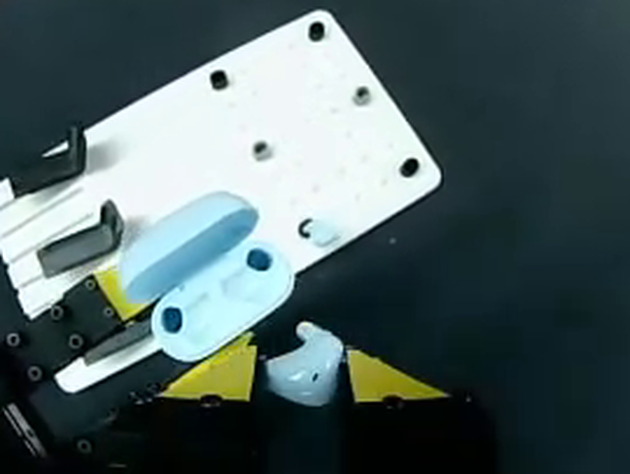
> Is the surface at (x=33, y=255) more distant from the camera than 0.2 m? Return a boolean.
True
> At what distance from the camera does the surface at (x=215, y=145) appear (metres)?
0.325 m.
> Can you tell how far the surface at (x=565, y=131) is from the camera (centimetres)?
35.3 cm.
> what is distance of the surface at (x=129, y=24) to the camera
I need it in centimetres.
34.3 cm.
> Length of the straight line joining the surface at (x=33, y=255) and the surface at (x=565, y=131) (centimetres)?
41.3 cm.
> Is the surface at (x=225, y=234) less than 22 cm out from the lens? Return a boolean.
True
